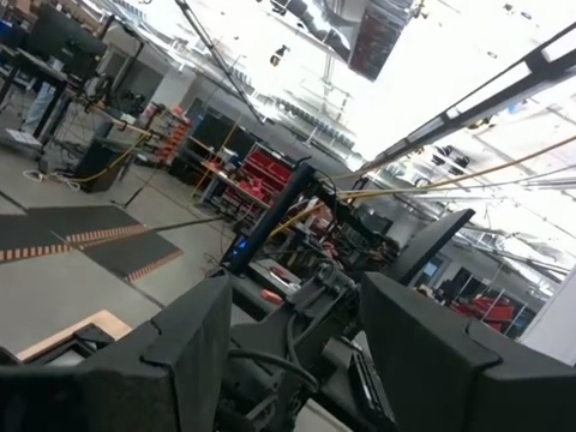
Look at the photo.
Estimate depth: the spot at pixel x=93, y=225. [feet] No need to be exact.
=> 11 ft
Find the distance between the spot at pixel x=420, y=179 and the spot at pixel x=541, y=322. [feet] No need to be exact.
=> 8 ft
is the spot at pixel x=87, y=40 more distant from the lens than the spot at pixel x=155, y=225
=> nope
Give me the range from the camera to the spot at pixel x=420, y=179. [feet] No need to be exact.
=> 18 ft
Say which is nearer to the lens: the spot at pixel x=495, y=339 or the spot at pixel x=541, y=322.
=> the spot at pixel x=495, y=339
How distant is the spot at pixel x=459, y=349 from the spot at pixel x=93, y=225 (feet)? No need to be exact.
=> 12 ft
